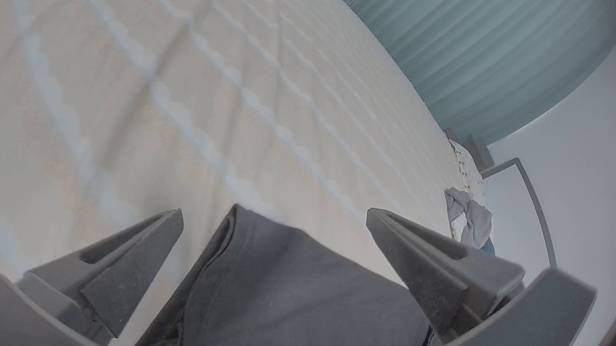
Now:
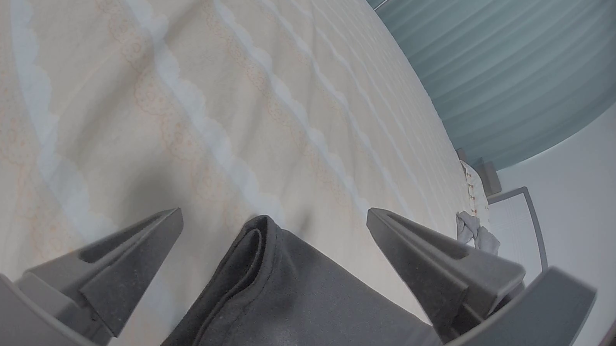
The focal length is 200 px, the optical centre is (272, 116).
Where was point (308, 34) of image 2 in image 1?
[275, 45]
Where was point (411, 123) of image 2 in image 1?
[386, 111]
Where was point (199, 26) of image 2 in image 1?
[180, 57]
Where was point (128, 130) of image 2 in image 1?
[139, 143]
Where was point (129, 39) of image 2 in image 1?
[129, 76]
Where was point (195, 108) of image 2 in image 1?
[184, 122]
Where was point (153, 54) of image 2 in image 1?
[149, 86]
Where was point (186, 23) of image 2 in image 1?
[170, 56]
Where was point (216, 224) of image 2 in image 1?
[207, 202]
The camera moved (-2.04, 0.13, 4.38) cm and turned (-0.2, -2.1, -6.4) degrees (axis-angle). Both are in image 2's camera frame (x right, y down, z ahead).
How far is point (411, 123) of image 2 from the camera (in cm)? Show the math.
Same point in image 1: (386, 111)
Lens distortion: too large to triangulate
Estimated depth ≈ 40.7 cm
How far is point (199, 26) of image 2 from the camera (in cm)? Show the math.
Same point in image 1: (180, 57)
Lens distortion: too large to triangulate
Estimated depth ≈ 14.1 cm
